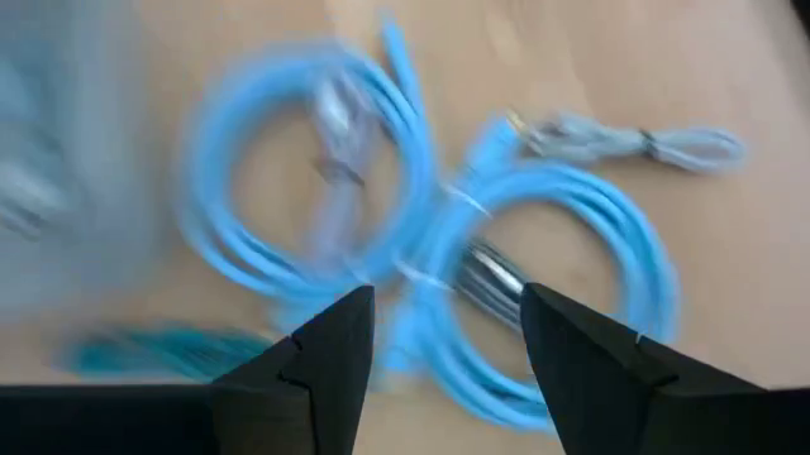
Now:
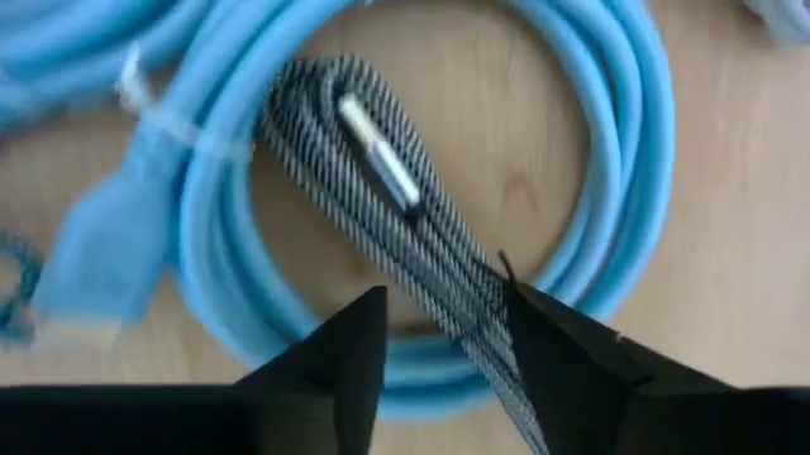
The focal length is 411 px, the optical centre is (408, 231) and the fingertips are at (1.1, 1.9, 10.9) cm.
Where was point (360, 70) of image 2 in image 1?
[480, 239]
